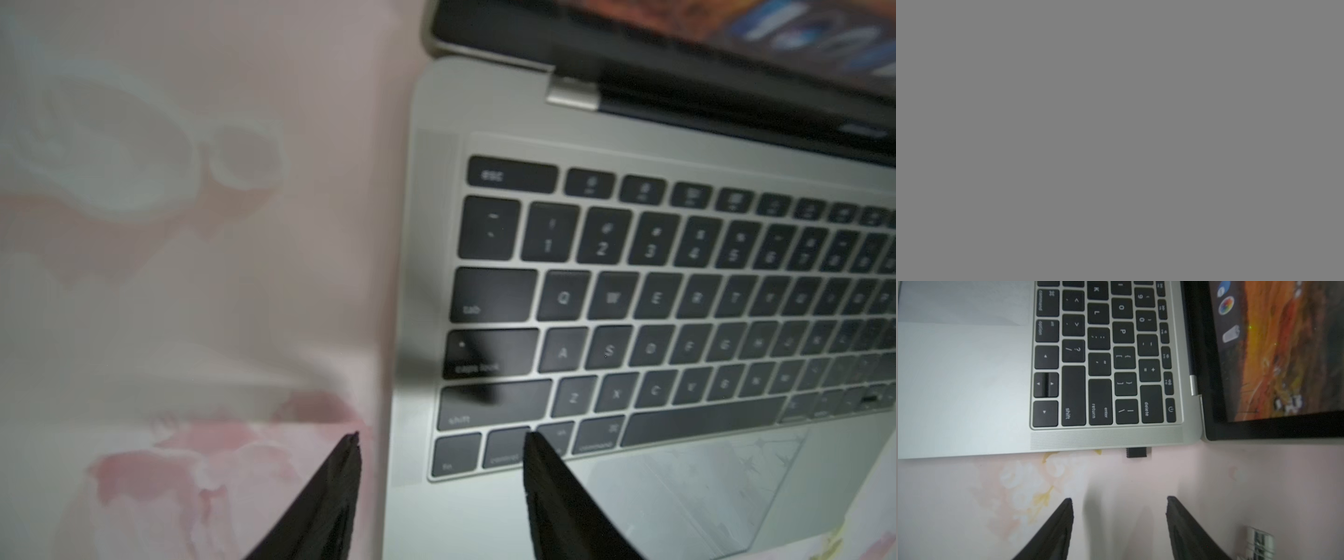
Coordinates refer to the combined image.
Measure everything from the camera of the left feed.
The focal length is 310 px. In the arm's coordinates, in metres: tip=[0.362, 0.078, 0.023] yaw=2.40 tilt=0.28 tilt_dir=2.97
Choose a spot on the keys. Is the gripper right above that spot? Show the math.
Keys: at (696, 297)
Where the gripper would land: (439, 437)
Offset right in the picture ≈ 0.091 m
Offset up in the picture ≈ 0.036 m
Picture right, in the arm's axes = (cos(yaw), sin(yaw)) = (cos(2.40), sin(2.40)) = (-0.737, 0.675)
Picture up, in the arm's axes = (-sin(yaw), cos(yaw)) = (-0.675, -0.737)
Move = offset right · picture right + offset up · picture up = 0.091 · (-0.737, 0.675) + 0.036 · (-0.675, -0.737) = (-0.091, 0.035) m
Target = tip + move = (0.362, 0.078) + (-0.091, 0.035) = (0.271, 0.113) m
Length of the move = √((-0.091)² + 0.035²) = 0.097 m
Lined up (within 0.02 m)? 0.097 ≥ 0.02, so no
